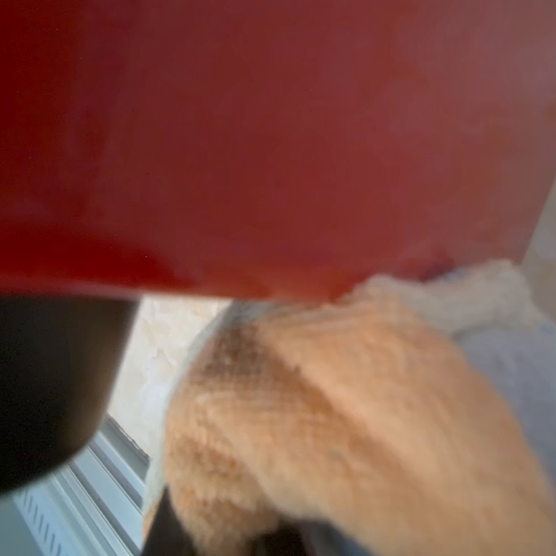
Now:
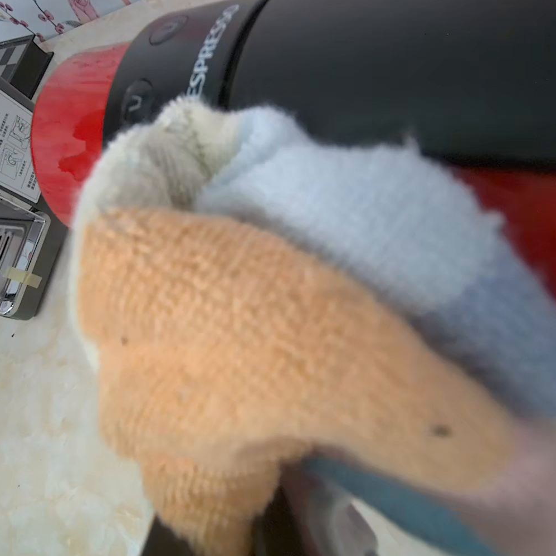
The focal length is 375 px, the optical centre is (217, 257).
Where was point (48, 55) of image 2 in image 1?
out of view
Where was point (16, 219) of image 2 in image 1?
out of view
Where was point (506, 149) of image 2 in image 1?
moved
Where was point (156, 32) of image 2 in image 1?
out of view
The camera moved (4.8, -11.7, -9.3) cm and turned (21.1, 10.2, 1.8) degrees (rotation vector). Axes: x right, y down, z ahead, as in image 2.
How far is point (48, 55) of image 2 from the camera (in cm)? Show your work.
Match in image 1: out of view, so can't triangulate
Estimated depth: about 62.8 cm
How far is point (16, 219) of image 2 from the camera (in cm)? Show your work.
Match in image 1: out of view, so can't triangulate
Estimated depth: about 44.8 cm
